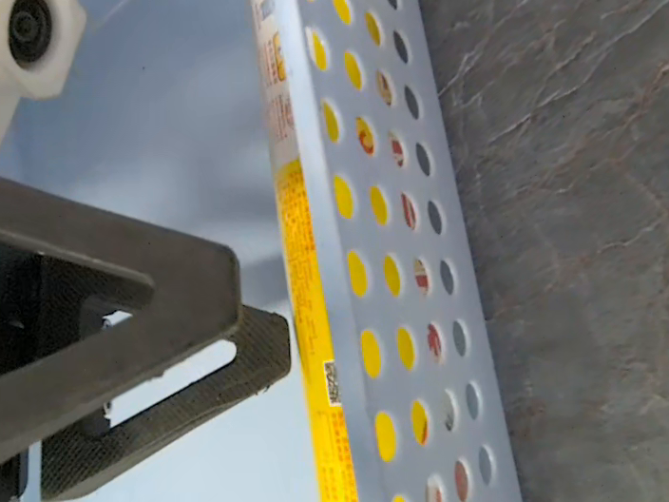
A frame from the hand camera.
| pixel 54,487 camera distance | 16.7 centimeters. |
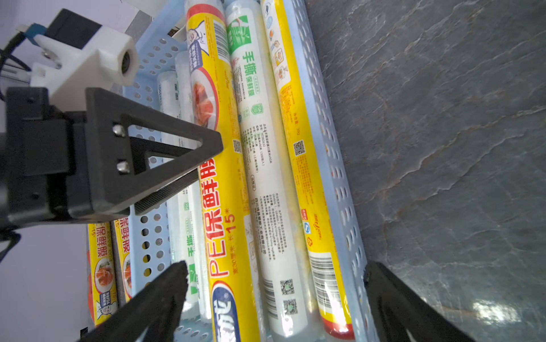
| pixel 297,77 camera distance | 16.3 centimeters. |
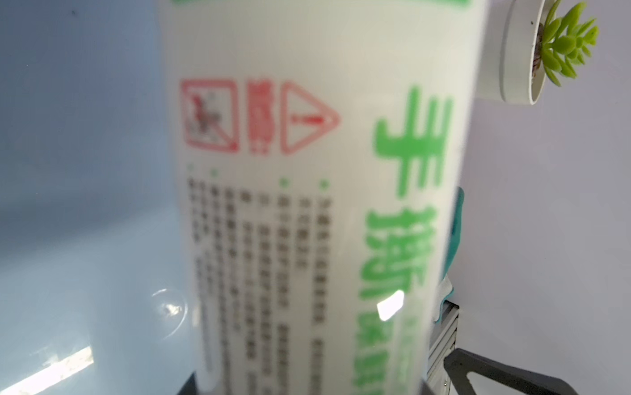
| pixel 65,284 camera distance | 11.0 centimeters. |
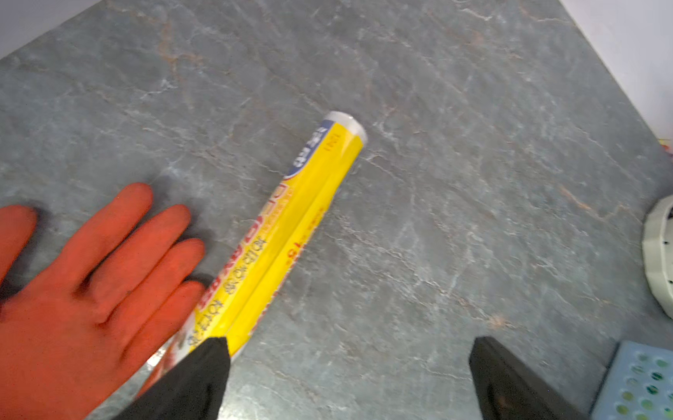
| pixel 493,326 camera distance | 25.9 centimeters. |
